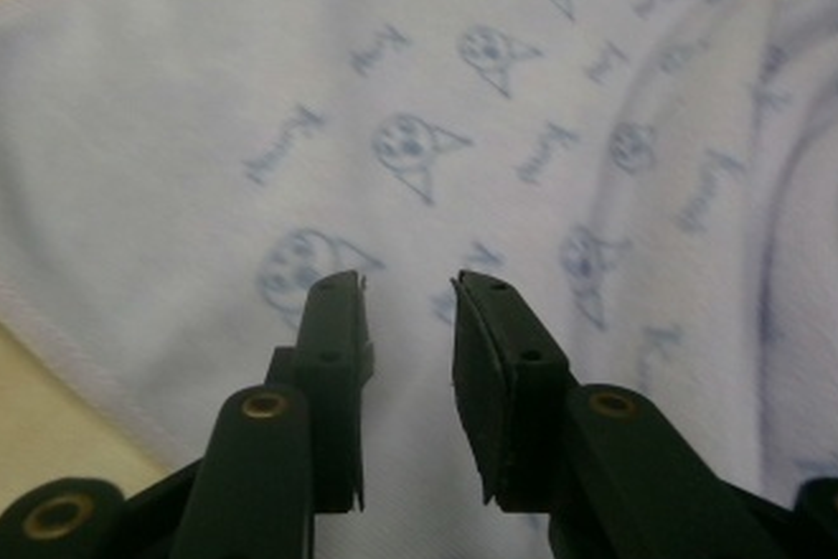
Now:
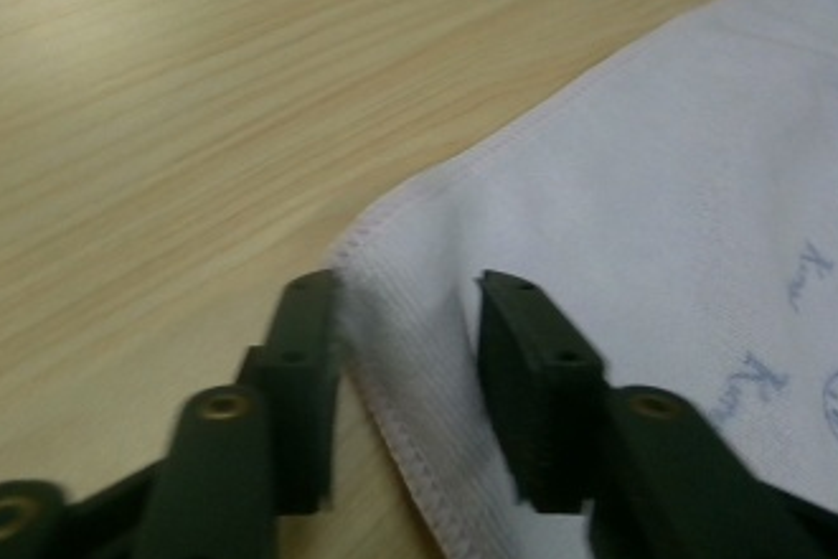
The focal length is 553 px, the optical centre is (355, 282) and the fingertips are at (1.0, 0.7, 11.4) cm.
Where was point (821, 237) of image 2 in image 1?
[401, 19]
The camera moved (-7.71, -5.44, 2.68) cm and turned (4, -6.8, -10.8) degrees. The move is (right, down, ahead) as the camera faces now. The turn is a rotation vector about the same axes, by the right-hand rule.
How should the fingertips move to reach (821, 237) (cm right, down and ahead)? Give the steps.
In image 1: (401, 19)
Lens distortion: small
Without the rotation = (401, 19) rotated by (-4, 6.8, 10.8) degrees = (510, 79)
Parallax in x = 510 − 821 = -311 px
Pixels from centre = 510 − 355 = 155 px
Depth = (focal length × move right − pixels from centre × move ahead) / parallax = (553 × (-7.71) − 155 × 2.68) / (-311) = (-4263.63 − 415.4) / (-311) = -4679.03 / (-311) = 15.0 cm
Right of the camera ≈ 12.8 cm
Down from the camera ≈ -1.2 cm
Offset = (right, down, depth) − fingertips = (12.8, -1.2, 15.0) − (1.0, 0.7, 11.4) = (11.8, -1.9, 3.6) cm
If I closed now, would that point be between the fingertips? no
